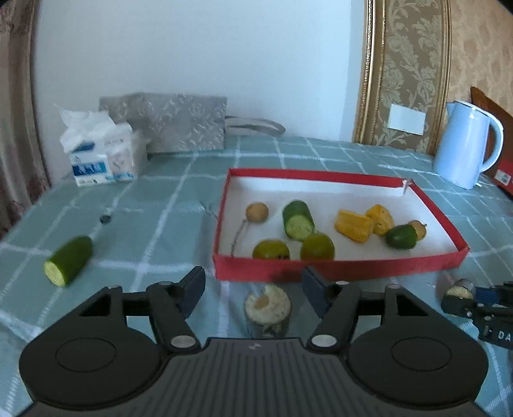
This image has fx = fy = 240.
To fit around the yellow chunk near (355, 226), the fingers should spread 1.2 inches.
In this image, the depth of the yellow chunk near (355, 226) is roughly 10.6 inches.
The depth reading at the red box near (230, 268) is 8.2 inches.
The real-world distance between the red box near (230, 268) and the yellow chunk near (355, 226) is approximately 6.2 inches.
